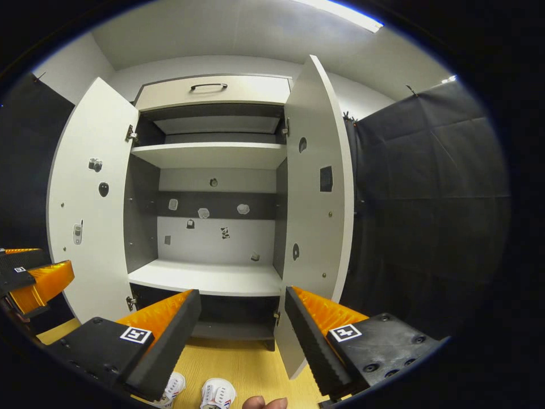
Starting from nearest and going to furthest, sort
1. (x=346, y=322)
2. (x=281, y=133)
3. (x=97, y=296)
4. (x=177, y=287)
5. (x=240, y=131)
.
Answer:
1. (x=346, y=322)
2. (x=97, y=296)
3. (x=177, y=287)
4. (x=281, y=133)
5. (x=240, y=131)

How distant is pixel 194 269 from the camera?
0.579 meters

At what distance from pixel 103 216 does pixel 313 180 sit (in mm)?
483

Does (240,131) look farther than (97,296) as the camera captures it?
Yes

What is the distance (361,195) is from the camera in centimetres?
110.2

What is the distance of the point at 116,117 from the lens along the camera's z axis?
0.290 m

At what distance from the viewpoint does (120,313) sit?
28.5 cm

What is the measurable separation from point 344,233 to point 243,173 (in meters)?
0.611

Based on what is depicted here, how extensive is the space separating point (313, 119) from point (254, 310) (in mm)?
718

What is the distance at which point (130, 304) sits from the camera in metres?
0.347

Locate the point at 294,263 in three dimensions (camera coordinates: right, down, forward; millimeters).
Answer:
(53, 144, 378)

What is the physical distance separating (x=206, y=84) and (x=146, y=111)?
0.718 ft

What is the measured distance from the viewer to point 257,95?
47.2 cm

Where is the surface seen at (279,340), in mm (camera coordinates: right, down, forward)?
(43, 418, 368)

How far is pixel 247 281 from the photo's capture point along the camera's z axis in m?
0.518

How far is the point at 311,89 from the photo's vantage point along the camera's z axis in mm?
283

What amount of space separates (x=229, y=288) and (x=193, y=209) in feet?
1.344

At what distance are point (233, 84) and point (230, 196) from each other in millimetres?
494

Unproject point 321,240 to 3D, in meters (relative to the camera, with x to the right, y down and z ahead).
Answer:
(0.077, 0.061, 0.270)

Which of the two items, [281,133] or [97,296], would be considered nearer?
[97,296]

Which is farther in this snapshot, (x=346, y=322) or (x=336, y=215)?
(x=336, y=215)

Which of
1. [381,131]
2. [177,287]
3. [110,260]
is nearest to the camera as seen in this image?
[110,260]

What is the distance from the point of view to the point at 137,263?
0.458m
